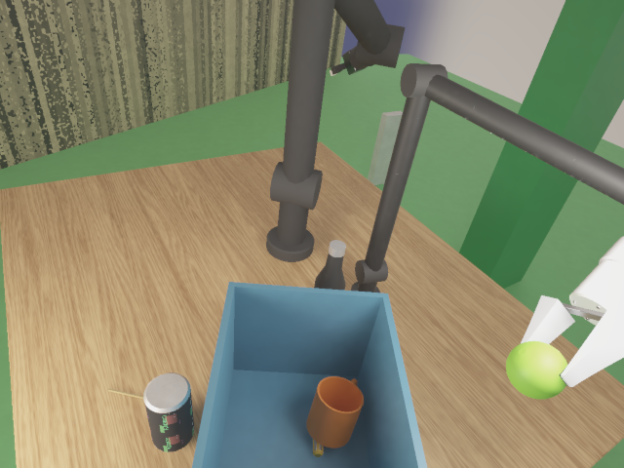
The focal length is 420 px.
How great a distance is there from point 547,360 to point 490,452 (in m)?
0.352

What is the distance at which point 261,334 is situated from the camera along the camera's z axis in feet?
2.434

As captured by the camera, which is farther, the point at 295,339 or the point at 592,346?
the point at 295,339

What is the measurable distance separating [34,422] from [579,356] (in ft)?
2.589

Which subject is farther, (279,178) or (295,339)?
(279,178)

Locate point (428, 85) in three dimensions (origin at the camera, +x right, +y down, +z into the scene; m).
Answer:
(0.183, -0.233, 0.666)

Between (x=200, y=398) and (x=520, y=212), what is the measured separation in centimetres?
154.5

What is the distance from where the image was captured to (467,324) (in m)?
0.972

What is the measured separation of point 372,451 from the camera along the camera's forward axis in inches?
26.47

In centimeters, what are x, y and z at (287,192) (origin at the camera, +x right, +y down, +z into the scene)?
(-5.7, -9.4, 96.5)

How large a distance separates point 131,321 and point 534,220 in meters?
1.730

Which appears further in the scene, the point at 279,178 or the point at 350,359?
the point at 279,178

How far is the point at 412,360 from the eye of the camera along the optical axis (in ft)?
2.860

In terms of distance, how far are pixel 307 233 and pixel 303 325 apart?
41.9 centimetres

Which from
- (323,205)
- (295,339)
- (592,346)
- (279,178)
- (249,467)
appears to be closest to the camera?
(592,346)

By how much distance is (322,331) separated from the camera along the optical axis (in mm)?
740

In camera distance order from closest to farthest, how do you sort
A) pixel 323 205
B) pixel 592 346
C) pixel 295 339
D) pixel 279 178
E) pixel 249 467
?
pixel 592 346, pixel 249 467, pixel 295 339, pixel 279 178, pixel 323 205

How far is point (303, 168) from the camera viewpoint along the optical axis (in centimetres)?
93.2

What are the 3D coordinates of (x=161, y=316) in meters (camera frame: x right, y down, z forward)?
(-0.314, 0.172, 0.884)

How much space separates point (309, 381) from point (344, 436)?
0.473 feet

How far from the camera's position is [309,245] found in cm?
107.8

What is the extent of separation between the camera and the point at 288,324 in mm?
726

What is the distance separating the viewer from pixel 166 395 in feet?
2.022
